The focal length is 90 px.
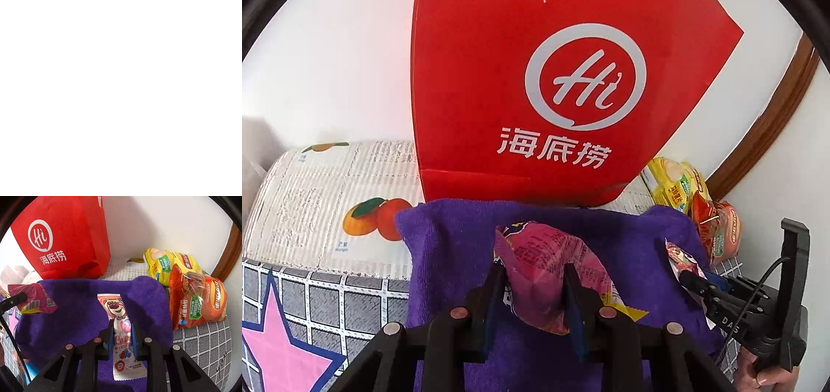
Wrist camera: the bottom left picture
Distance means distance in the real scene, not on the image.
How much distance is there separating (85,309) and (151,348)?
150 mm

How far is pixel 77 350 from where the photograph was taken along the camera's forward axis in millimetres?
64

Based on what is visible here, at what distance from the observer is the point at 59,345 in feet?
0.451

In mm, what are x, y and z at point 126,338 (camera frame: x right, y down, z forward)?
(4, 44, 97)

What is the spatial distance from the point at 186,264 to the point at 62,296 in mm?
309

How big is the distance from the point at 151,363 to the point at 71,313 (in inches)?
6.96

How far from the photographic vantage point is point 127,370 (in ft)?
0.249

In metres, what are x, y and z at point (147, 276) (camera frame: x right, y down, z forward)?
(0.049, -0.044, 0.182)

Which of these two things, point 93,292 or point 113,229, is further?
point 113,229

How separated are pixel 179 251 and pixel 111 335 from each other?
315 millimetres

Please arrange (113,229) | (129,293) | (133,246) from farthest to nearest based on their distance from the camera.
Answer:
1. (133,246)
2. (113,229)
3. (129,293)

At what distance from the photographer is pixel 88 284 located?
6.93 inches

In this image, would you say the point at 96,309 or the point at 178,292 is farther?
the point at 96,309

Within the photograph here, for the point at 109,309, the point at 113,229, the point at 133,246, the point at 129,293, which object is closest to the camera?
the point at 109,309

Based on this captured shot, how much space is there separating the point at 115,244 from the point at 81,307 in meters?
0.202

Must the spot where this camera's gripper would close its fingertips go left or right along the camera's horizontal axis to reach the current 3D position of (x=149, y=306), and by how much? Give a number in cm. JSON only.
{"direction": "right", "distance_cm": 4.2}

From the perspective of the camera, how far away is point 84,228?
0.351 ft

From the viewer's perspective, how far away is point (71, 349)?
60mm

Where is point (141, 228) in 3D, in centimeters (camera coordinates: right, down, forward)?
(5.2, -19.1, 19.7)

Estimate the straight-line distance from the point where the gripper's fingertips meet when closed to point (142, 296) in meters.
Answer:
0.060

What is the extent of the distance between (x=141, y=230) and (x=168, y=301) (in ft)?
0.662

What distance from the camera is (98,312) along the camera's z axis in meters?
0.171

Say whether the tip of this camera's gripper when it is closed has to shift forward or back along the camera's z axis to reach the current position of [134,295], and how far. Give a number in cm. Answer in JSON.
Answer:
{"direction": "forward", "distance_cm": 3.6}

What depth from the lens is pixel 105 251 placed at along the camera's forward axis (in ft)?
0.677

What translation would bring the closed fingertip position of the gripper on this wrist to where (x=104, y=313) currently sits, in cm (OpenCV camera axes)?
(-3.5, -0.8, 4.0)

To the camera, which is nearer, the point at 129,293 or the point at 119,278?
the point at 129,293

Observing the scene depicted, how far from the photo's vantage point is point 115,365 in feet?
0.261
